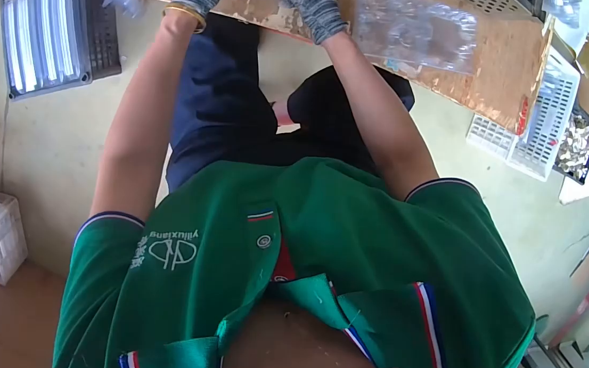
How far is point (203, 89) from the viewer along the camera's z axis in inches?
18.33

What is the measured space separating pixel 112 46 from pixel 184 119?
0.63 m

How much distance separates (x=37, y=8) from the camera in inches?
22.14

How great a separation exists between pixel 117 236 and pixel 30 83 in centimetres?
75.2

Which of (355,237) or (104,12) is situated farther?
(104,12)

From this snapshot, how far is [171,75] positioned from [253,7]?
0.21 m

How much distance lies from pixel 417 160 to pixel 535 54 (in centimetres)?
53.7

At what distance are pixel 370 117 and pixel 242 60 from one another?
0.715 ft

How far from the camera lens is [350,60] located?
42.4cm

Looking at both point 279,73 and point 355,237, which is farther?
point 279,73

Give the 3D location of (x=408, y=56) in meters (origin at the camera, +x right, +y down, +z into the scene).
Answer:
(0.196, -0.212, 0.506)

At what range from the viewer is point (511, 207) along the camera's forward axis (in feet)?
4.86

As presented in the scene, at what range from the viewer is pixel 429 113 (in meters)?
1.23

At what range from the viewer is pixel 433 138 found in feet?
4.16

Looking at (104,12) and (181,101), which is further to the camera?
(104,12)

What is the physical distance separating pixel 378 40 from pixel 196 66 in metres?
0.30

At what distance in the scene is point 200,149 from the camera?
18.13 inches

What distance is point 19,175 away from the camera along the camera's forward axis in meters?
0.99

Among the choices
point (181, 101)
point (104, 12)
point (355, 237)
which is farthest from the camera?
point (104, 12)

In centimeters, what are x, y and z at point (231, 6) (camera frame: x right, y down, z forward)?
(-9.4, -27.4, 45.1)

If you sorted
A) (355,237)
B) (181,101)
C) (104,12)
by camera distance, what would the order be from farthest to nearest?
(104,12)
(181,101)
(355,237)

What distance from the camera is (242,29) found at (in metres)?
0.47

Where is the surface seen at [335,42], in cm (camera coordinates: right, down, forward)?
(6.0, -19.7, 42.8)
